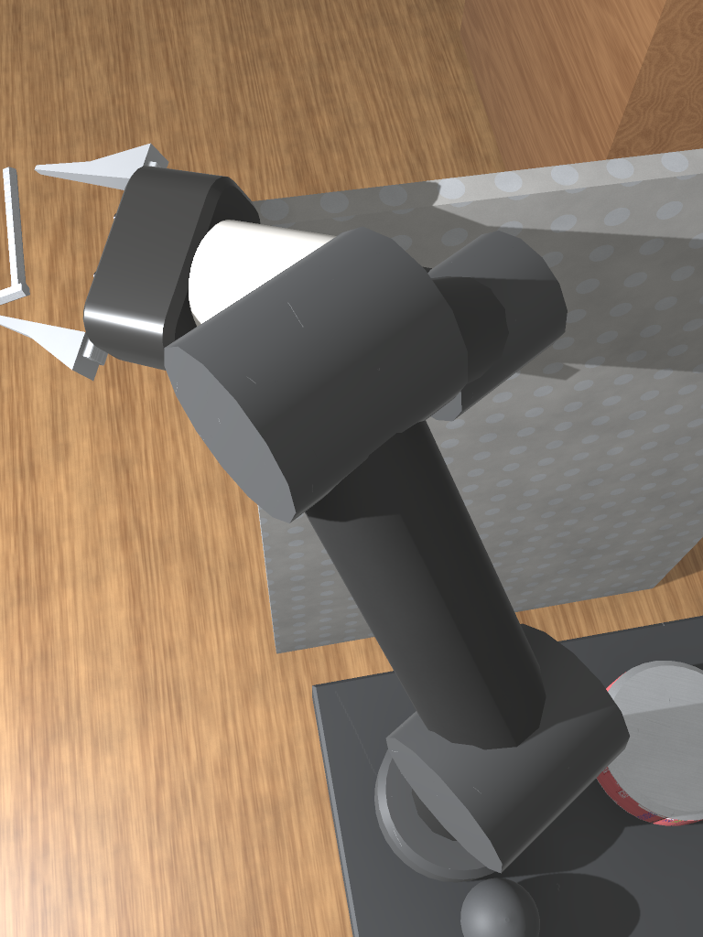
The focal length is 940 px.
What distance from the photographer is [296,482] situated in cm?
26.5

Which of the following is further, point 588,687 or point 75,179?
point 75,179

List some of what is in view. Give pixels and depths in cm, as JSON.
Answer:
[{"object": "ball", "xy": [499, 910], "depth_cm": 46.2}]

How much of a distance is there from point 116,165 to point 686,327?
0.46 m

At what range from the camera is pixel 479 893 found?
47.3cm

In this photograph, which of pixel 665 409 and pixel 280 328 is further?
pixel 665 409

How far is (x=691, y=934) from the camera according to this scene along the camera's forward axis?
496 millimetres

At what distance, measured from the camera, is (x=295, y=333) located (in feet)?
0.87

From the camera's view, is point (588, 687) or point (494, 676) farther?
point (588, 687)

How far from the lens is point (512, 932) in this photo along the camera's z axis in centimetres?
45.8

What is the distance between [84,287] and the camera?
1.66 metres

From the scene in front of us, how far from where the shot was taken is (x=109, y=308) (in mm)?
491

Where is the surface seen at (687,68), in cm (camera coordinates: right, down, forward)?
(44.3, -52.7, 124.0)

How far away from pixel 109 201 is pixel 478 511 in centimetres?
107.4

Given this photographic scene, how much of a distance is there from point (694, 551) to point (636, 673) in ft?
3.37

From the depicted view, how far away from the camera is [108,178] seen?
1.777 feet

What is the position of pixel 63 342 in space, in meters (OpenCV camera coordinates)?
(-0.159, -0.070, 0.522)
